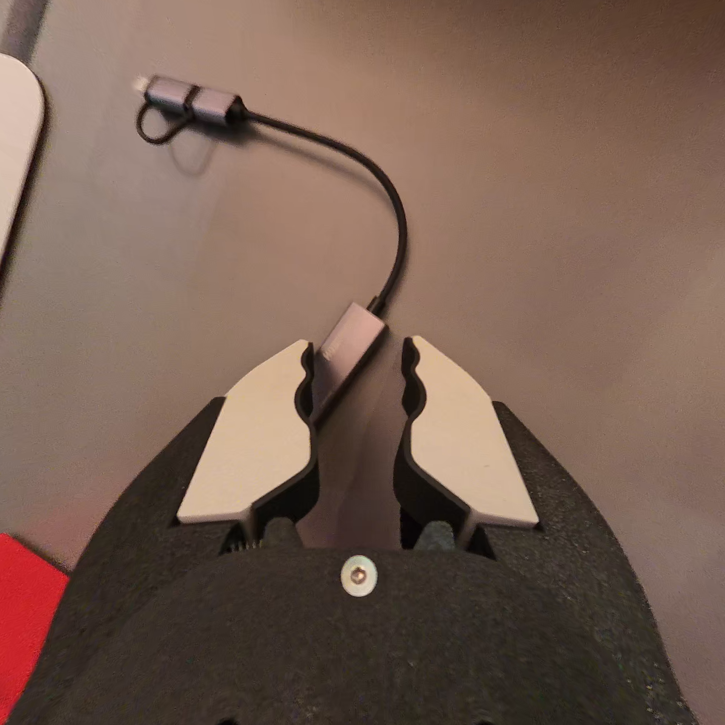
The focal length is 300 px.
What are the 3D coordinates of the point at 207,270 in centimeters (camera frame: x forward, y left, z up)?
(16.1, 8.2, 4.9)

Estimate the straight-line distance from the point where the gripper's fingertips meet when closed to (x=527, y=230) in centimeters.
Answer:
9.2

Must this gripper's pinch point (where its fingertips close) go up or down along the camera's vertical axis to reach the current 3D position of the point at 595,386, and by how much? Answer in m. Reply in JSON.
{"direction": "down", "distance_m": 0.019}

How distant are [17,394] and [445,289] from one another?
0.819ft

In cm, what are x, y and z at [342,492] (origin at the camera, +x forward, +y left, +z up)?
(15.3, 1.0, -6.5)

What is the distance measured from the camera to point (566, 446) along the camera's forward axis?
138 mm

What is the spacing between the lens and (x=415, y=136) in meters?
0.145

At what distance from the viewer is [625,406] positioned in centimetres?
13.4

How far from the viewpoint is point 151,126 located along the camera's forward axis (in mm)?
163

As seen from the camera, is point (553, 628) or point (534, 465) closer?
point (553, 628)

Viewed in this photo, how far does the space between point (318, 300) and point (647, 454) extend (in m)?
0.165

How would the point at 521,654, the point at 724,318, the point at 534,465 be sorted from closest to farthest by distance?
the point at 521,654
the point at 534,465
the point at 724,318

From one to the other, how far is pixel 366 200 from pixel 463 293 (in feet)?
0.214

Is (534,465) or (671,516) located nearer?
(534,465)

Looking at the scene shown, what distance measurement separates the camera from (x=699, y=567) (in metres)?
0.130

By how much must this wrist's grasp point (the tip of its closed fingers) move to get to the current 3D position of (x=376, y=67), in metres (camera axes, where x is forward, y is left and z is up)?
(0.002, -0.008, 0.133)

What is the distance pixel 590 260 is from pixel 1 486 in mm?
341

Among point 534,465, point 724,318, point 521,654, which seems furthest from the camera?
point 724,318

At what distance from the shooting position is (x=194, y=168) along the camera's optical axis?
0.161m

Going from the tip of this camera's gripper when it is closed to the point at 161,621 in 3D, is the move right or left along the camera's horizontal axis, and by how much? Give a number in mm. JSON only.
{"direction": "left", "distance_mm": 28}

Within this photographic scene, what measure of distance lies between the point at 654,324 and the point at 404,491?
0.138 meters

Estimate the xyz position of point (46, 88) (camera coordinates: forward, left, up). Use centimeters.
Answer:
(17.2, 17.8, 15.4)

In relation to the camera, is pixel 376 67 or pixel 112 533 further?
pixel 376 67

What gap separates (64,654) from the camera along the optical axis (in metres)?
0.044

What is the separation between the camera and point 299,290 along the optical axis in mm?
154

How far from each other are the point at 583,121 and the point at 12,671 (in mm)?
338

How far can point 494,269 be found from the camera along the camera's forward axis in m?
0.141
